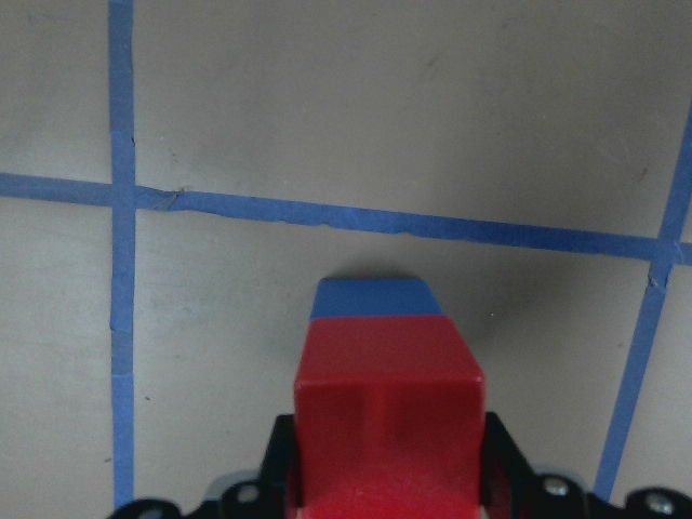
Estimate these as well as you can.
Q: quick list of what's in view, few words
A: red block, blue block, blue tape, black gripper
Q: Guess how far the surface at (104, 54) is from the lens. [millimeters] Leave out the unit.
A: 199
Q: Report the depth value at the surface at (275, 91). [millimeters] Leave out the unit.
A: 203
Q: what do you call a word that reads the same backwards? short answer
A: a palindrome
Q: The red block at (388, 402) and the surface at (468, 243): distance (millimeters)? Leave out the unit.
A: 105
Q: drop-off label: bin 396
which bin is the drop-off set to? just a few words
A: bin 396
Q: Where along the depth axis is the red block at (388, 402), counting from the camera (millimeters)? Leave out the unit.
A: 133
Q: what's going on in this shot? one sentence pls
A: A black gripper has a red block between its jaws, with a blue block just behind it, over a greyish surface marked with blue tape lines.
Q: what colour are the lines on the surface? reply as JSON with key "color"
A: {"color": "blue"}
